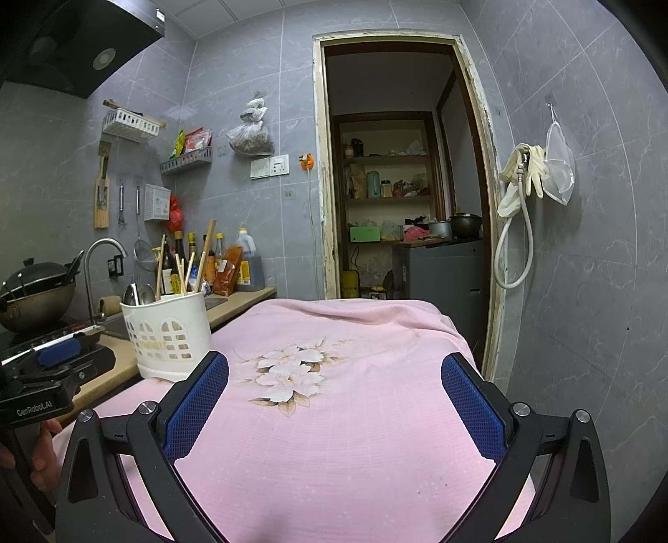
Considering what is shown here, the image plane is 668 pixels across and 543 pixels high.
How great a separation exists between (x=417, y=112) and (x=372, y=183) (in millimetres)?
832

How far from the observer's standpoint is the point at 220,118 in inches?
38.30

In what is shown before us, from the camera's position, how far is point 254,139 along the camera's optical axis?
881 millimetres

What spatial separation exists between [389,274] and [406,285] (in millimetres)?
515

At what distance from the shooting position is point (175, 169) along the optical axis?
3.135 ft

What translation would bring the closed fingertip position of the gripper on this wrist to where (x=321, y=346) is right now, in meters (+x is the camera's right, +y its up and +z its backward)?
(-0.018, -0.080, -0.305)

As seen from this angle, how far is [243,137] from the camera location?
0.880 metres

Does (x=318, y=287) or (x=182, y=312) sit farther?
(x=318, y=287)

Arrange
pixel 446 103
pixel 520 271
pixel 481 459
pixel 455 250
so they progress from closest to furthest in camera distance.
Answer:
pixel 481 459 → pixel 520 271 → pixel 455 250 → pixel 446 103

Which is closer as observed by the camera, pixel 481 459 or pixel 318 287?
pixel 481 459

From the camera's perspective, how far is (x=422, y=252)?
1.279 metres

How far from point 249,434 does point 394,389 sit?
0.576 ft

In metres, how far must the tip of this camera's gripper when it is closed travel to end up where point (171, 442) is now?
0.090

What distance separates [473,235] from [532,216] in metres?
0.541

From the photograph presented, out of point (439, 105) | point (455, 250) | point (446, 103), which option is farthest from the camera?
point (439, 105)

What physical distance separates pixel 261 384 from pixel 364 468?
18.6 cm

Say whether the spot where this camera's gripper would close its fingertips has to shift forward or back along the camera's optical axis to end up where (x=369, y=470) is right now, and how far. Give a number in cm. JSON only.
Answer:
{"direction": "forward", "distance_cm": 3.7}

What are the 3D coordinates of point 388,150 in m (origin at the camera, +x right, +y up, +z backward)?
(0.526, 1.177, -2.115)

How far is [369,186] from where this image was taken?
85.29 inches

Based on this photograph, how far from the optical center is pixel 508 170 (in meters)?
0.737

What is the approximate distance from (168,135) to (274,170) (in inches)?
25.52

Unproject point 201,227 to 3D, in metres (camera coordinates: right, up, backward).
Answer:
(-0.603, 0.241, -1.066)

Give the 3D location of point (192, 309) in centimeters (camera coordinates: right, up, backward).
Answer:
(-18.1, -4.0, -29.9)

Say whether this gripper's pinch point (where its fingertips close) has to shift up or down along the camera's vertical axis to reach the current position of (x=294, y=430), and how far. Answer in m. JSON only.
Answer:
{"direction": "down", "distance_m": 0.115}

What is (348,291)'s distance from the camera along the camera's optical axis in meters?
2.008

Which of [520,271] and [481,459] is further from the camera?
[520,271]

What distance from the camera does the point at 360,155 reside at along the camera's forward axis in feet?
6.974
